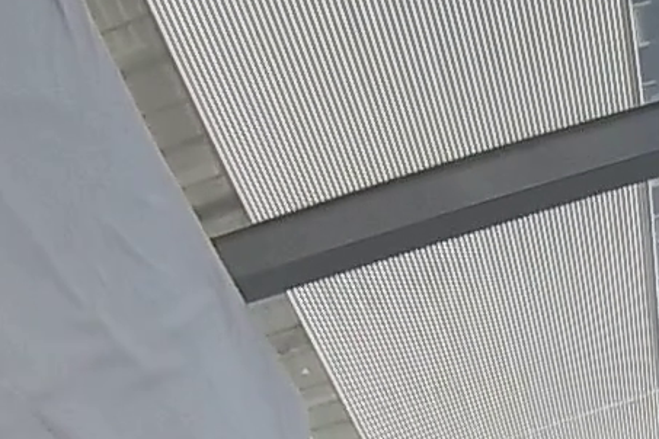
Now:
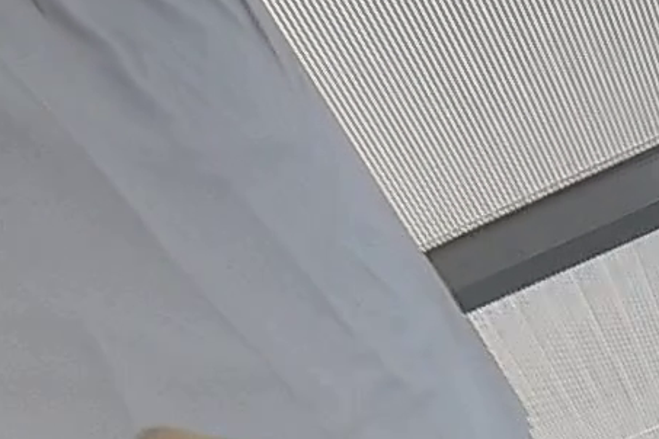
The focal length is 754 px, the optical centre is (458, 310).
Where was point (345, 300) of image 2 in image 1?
[78, 267]
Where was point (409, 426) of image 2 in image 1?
[131, 404]
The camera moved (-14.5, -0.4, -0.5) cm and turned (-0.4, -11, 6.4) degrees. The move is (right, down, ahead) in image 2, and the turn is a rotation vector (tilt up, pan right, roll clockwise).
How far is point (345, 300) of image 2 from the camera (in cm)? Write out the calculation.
Match in image 1: (78, 267)
Lens distortion: too large to triangulate
Estimated depth ≈ 88.6 cm
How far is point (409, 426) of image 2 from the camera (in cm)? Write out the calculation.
Match in image 1: (131, 404)
Lens distortion: too large to triangulate
Estimated depth ≈ 91.0 cm
